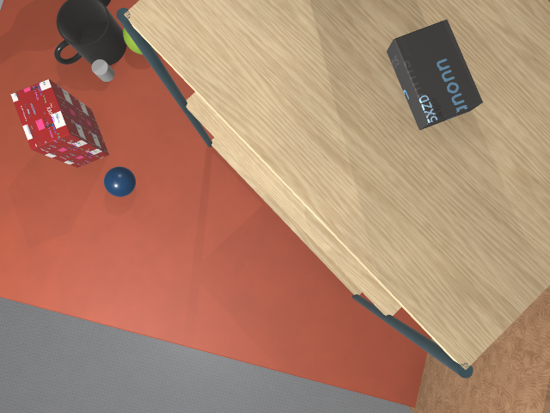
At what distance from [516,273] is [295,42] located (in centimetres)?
25.2

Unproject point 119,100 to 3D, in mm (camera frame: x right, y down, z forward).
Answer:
(-296, -201, 844)

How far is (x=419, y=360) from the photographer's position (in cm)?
80.2

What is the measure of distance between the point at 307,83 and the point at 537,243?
220 mm

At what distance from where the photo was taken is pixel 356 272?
0.574 metres

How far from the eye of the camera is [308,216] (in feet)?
1.903

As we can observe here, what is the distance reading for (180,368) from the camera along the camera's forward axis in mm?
1643

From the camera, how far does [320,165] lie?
352mm

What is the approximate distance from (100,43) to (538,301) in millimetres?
767

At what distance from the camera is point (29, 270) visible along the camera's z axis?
81.8cm

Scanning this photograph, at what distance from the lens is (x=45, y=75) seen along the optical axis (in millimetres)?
849

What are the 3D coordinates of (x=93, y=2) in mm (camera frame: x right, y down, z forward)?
(-320, -359, 783)

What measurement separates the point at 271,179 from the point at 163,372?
4.283ft

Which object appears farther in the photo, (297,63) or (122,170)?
(122,170)

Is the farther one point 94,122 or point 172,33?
point 94,122

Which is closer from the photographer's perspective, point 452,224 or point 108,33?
point 452,224

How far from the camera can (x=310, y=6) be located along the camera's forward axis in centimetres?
36.3

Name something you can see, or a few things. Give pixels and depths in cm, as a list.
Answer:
- cylinder (103, 70): 81.3 cm
- box (433, 74): 33.4 cm
